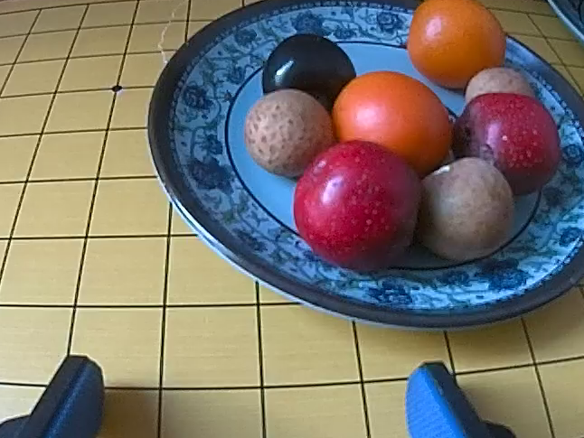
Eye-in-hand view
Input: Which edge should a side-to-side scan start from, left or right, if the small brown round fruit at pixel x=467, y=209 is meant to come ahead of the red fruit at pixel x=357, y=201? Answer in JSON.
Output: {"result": "right"}
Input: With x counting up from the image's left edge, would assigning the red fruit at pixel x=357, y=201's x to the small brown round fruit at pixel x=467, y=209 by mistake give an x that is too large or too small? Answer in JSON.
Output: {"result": "too small"}
